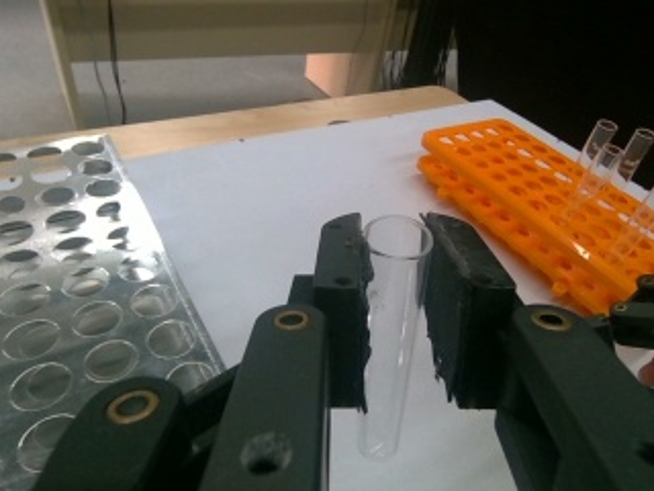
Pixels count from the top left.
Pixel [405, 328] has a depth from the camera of 98 millimeters.
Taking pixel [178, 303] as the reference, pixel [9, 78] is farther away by 1726 millimeters.
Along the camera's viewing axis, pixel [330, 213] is 387 millimeters out.
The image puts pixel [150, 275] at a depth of 213 millimeters.
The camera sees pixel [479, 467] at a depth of 237 millimeters.
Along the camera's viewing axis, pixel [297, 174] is 427 millimeters out.
